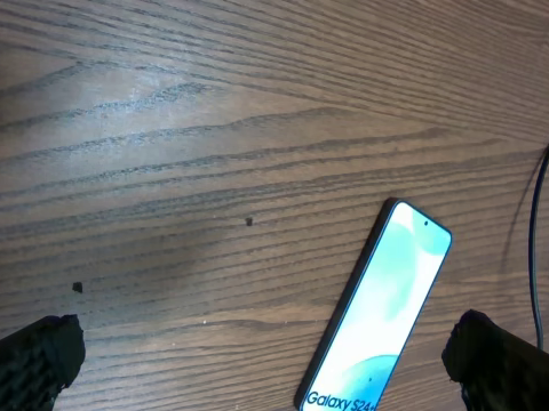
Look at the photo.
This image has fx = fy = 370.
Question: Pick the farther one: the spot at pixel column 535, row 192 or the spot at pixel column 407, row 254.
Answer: spot at pixel column 535, row 192

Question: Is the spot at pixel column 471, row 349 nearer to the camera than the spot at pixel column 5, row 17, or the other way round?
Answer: spot at pixel column 471, row 349

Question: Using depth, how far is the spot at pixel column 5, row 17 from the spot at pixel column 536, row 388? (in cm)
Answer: 19.1

